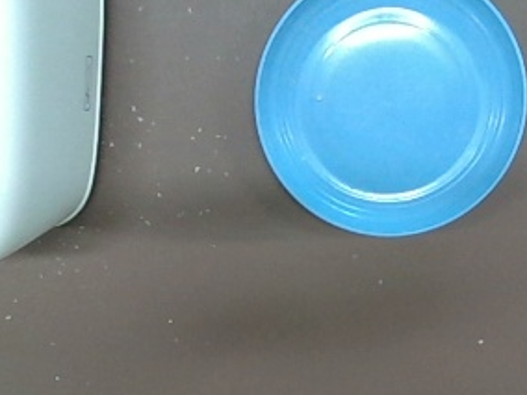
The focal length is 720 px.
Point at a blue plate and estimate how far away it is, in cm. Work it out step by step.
Position in the image: (390, 75)
Endpoints: (255, 98), (526, 98)
Apparent size = 526 − 255 = 271 px
Real size ≈ 19.8 cm
Depth = focal length × real size / apparent size = 720 × 19.8 / 271 = 52.6 cm
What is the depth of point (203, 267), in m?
0.578
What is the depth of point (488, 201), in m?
0.569
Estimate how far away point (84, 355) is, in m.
0.594
